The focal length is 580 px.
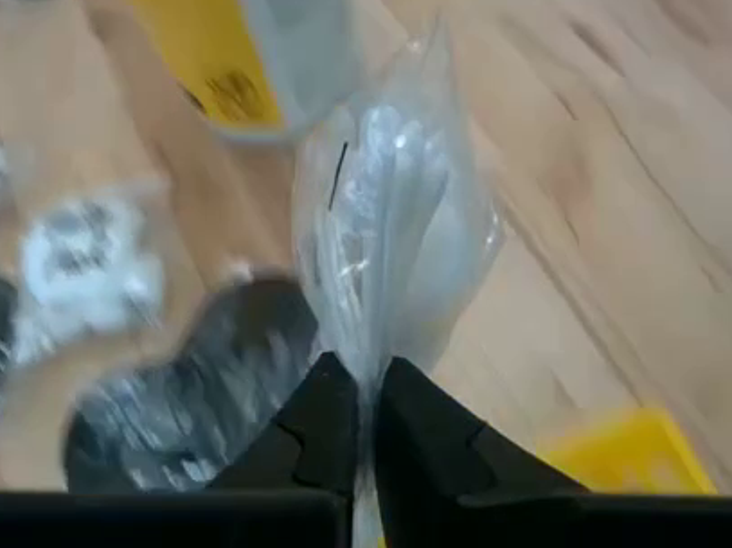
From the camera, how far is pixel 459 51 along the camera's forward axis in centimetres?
35.0

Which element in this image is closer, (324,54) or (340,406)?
(340,406)

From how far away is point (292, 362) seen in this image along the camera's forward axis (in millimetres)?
274

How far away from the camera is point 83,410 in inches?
10.19

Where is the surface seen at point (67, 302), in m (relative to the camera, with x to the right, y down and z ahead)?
(-0.155, 0.015, 0.288)

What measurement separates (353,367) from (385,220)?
43 mm

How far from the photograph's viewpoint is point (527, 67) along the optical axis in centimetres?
34.2

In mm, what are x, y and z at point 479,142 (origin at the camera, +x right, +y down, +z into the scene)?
(61, -72, 327)

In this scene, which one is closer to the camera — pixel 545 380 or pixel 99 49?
pixel 545 380

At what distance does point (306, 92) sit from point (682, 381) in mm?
227

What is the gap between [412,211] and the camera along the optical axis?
0.423 ft

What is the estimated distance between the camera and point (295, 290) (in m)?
0.29

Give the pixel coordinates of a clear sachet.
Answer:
(396, 218)

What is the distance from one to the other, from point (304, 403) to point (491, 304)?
225 millimetres

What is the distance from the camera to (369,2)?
0.37 meters

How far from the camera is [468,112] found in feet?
1.10

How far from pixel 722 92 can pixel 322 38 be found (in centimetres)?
21.2

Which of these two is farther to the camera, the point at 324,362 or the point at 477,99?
the point at 477,99
